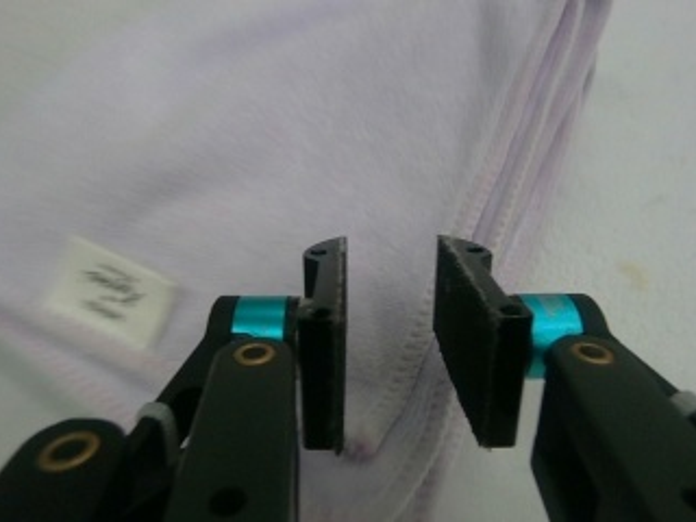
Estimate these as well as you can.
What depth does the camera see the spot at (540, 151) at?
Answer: 176 mm
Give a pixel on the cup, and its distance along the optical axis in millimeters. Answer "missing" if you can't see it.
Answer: missing
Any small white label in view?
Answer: yes
